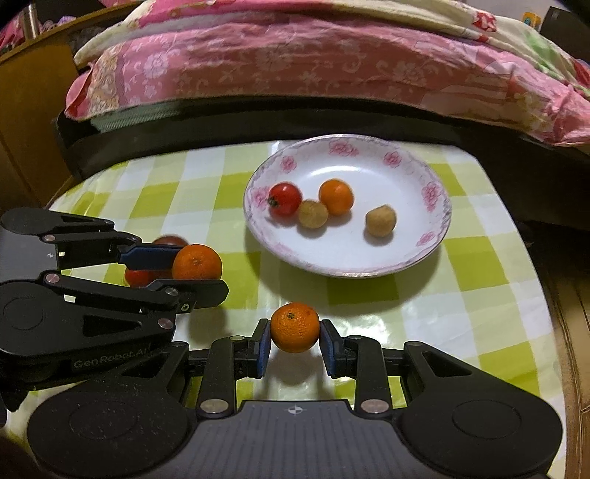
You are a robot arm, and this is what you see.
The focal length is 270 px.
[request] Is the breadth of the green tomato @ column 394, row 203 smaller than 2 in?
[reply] Not in this picture.
[request] Do you have the tomato in sight?
[reply] Yes.
